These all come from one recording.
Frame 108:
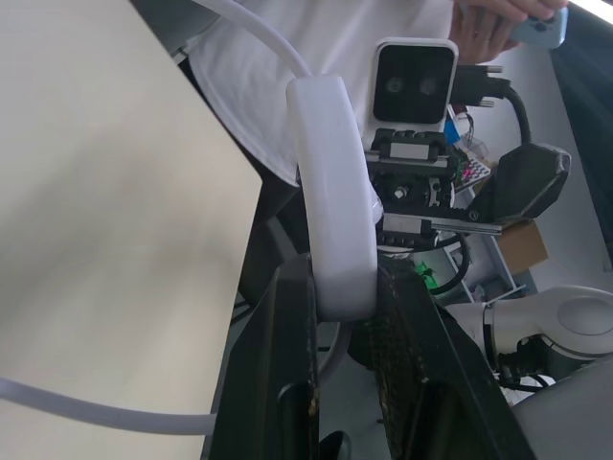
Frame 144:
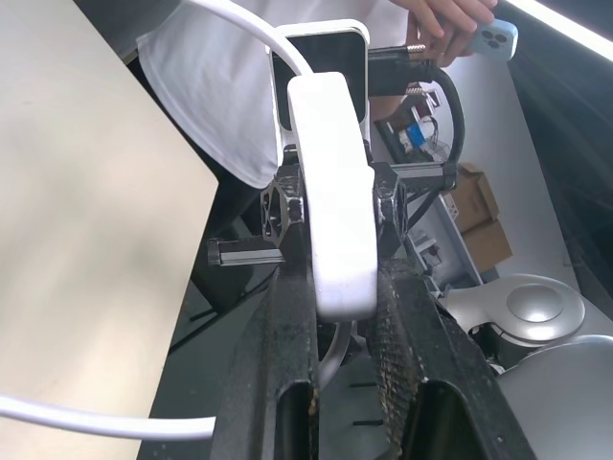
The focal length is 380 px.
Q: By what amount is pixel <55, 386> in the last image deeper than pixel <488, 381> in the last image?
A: 193mm
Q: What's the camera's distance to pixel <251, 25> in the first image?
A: 117mm
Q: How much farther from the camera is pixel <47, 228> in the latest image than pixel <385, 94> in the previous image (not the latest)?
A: 106mm
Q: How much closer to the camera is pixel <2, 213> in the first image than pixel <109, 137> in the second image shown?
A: 207mm
